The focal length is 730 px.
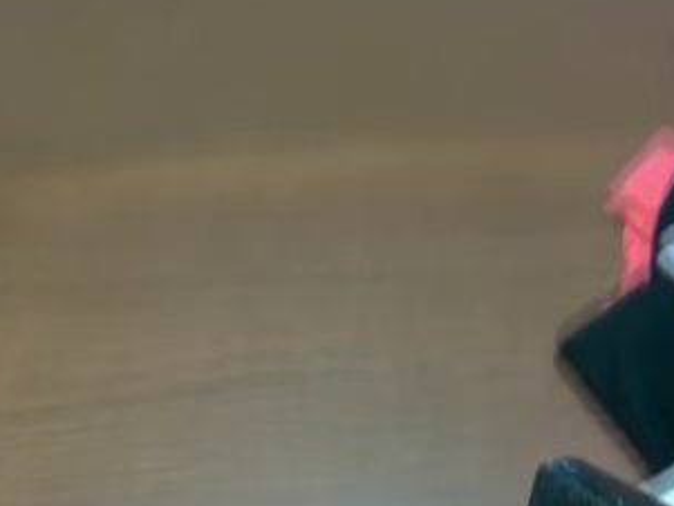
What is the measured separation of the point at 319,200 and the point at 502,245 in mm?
149

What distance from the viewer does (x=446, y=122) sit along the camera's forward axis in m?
0.680

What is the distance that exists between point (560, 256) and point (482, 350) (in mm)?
110

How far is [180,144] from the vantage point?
2.203 ft

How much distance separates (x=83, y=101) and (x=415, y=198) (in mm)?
304

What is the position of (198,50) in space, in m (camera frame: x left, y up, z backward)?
(0.118, 0.173, -0.604)

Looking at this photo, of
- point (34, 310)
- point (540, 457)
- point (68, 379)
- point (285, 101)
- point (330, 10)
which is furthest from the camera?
point (285, 101)

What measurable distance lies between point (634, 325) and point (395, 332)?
14.6 centimetres

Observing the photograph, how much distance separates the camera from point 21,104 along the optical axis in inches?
24.50

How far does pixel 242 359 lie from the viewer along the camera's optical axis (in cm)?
50.7

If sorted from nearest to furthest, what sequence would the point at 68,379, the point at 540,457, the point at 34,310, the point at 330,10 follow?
the point at 540,457, the point at 68,379, the point at 34,310, the point at 330,10

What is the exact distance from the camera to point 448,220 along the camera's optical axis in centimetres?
60.6

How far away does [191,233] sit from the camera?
1.962 ft

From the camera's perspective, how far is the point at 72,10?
0.565 m

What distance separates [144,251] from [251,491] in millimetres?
230

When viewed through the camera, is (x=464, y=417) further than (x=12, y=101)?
No

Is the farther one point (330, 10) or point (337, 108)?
point (337, 108)

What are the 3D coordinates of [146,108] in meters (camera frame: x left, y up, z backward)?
(0.172, 0.132, -0.639)

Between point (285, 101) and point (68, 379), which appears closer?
point (68, 379)

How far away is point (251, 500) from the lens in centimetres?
43.4

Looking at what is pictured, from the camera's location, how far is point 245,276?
0.564 m

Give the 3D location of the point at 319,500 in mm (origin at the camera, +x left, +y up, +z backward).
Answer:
(12, -145, -436)

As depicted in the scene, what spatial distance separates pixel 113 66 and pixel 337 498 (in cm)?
39.9
